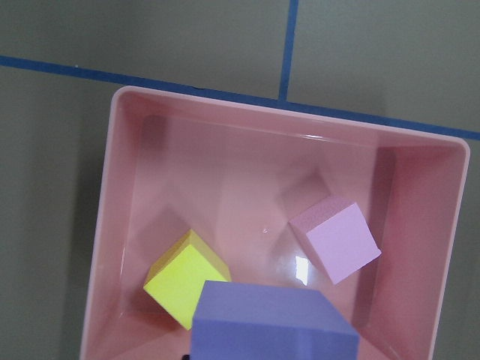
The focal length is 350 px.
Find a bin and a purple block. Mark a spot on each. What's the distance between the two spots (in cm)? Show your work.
Bin: pixel (113, 226), depth ≈ 32.3 cm
Purple block: pixel (271, 325), depth ≈ 12.8 cm
Gap in the image plane ≈ 13.0 cm
Depth gap = 32.3 - 12.8 = 19.5 cm
Distance = sqrt(gap in the image plane^2 + depth gap^2) = sqrt(13.0^2 + 19.5^2) = 23.4 cm
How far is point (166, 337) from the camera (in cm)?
36.1
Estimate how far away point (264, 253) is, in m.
0.410
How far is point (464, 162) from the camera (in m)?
0.326
